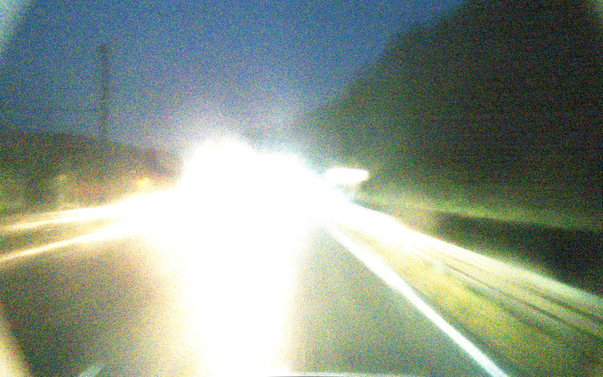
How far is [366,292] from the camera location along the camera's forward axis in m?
7.52

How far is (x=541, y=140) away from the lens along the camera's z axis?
1295cm

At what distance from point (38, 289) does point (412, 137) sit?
74.9 ft

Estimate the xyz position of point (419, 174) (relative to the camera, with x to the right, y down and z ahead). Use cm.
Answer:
(561, -53, 2521)

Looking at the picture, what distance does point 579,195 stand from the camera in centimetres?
1049

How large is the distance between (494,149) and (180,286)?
11.1 meters

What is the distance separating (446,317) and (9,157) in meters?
88.3

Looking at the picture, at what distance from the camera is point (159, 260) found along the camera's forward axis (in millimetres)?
10249

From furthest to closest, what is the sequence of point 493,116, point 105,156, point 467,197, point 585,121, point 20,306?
point 105,156 > point 493,116 > point 467,197 > point 585,121 > point 20,306

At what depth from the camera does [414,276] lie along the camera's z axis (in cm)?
863

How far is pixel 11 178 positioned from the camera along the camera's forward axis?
65451mm

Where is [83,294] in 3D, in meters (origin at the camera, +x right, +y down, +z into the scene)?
(-3.15, 1.47, 7.17)

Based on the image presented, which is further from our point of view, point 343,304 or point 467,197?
point 467,197

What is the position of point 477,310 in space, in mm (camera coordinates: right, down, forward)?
(2072, 1440, 6139)

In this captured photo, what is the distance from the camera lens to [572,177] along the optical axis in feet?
38.2

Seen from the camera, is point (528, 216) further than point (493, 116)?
No

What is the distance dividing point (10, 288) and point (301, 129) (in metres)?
26.7

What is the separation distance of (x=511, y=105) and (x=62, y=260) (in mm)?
13315

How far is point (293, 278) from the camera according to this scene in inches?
339

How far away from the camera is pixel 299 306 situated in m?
6.67

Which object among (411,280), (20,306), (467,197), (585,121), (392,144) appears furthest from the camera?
(392,144)

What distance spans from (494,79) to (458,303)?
16.0 meters

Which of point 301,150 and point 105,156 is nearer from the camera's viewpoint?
point 105,156
